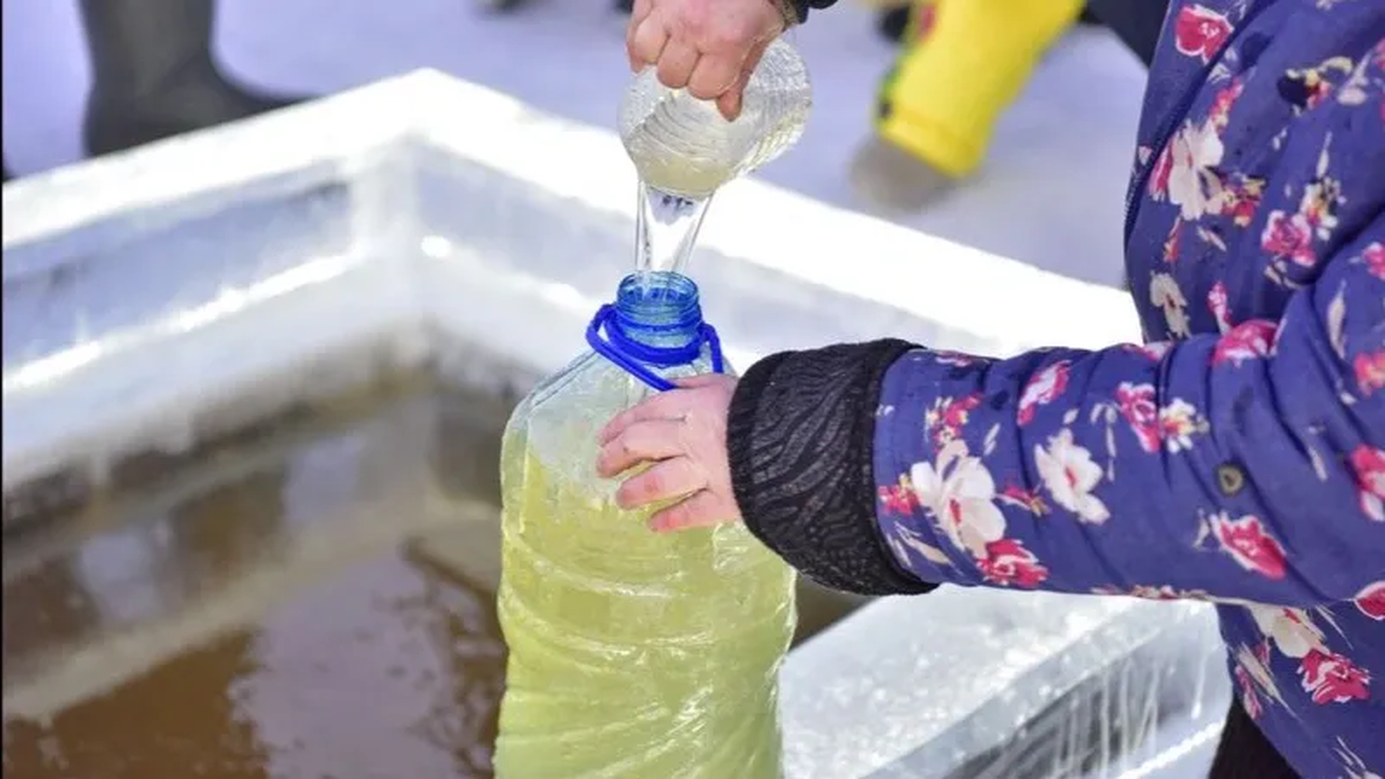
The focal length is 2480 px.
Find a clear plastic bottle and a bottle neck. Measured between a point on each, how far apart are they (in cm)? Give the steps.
Clear plastic bottle: at (705, 134), depth ~ 142.2 cm
Bottle neck: at (658, 310), depth ~ 130.2 cm
Gap in the image plane ~ 10.8 cm
Depth gap = 142.2 - 130.2 = 12.0 cm
Total distance = sqrt(gap in the image plane**2 + depth gap**2) = sqrt(10.8**2 + 12.0**2) = 16.1 cm
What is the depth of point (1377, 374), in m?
1.101
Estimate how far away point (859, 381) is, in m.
1.200
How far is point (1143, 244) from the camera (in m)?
1.301
